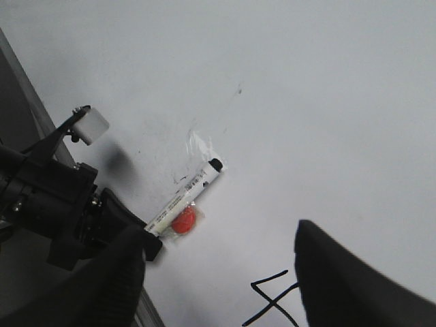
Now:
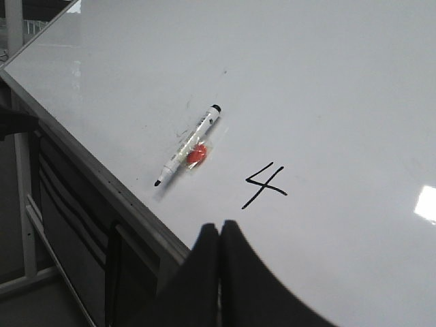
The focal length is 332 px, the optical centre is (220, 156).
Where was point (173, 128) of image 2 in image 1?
[170, 167]
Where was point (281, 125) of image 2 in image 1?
[305, 214]
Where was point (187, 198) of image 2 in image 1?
[180, 284]
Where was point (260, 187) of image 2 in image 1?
[267, 302]
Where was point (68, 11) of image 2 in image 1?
out of view
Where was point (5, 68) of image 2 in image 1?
out of view
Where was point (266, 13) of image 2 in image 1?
out of view
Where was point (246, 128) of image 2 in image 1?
[258, 201]
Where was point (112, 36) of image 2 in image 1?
out of view
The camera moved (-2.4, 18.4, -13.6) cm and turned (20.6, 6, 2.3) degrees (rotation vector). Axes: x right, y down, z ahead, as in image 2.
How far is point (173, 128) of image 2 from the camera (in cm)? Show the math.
Match in image 1: (170, 167)
Lens distortion: small
With the camera's turn undone = (170, 167) rotated by (-20.6, -6, -2.3) degrees = (131, 298)
Parallax in y = 298 − 128 = 170 px
Pixels from centre = 298 − 156 = 142 px
Depth = (focal length × move down − pixels from centre × move ahead) / parallax = (332 × 18.4 − 142 × (-13.6)) / 170 = (6108.8 − (-1931.2)) / 170 = 8040 / 170 = 47.3 cm
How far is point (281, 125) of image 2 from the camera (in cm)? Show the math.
Match in image 1: (305, 214)
Lens distortion: small
With the camera's turn undone = (305, 214) rotated by (-20.6, -6, -2.3) degrees = (283, 345)
Parallax in y = 345 − 125 = 220 px
Pixels from centre = 345 − 156 = 189 px
Depth = (focal length × move down − pixels from centre × move ahead) / parallax = (332 × 18.4 − 189 × (-13.6)) / 220 = (6108.8 − (-2570.4)) / 220 = 8679.2 / 220 = 39.5 cm
